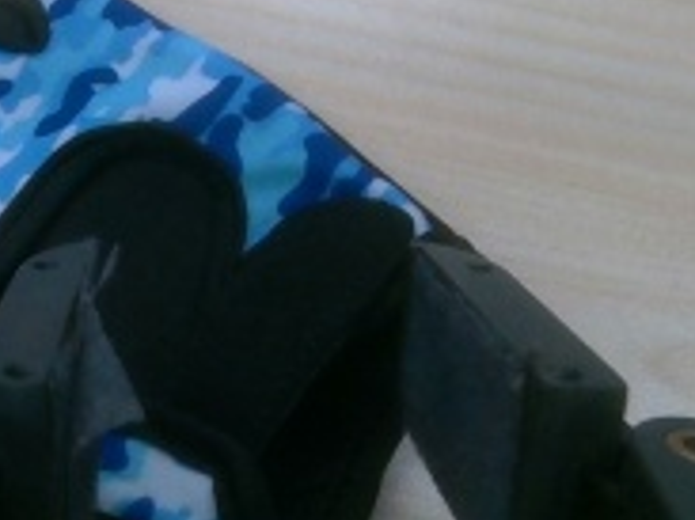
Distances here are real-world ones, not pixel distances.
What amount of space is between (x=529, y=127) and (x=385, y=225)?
0.181ft

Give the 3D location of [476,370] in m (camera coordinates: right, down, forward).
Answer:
(0.011, 0.010, 0.079)

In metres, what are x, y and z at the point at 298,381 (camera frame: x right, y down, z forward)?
(-0.007, 0.016, 0.113)

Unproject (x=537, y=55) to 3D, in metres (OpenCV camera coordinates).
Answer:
(0.035, -0.040, 0.170)

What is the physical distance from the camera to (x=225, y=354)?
0.114m

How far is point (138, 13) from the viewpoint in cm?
15.3

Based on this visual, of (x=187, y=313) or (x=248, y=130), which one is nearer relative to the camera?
(x=187, y=313)

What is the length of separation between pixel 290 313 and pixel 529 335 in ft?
0.161

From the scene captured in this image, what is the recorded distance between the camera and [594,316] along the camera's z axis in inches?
5.82

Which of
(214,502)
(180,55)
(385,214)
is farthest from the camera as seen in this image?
(180,55)

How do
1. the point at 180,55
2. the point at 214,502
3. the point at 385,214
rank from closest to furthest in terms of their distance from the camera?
1. the point at 214,502
2. the point at 385,214
3. the point at 180,55

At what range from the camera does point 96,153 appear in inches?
5.30

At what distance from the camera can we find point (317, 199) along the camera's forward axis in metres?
0.138

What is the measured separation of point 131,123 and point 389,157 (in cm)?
4.8

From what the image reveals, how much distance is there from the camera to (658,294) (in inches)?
5.96

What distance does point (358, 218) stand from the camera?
4.93 inches

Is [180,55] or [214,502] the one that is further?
[180,55]

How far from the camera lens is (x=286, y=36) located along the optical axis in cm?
16.6

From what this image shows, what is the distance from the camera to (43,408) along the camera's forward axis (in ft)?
0.221

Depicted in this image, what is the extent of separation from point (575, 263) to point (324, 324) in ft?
0.177

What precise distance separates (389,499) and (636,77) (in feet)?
0.312

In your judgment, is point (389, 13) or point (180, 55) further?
point (389, 13)

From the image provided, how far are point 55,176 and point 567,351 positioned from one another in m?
0.091
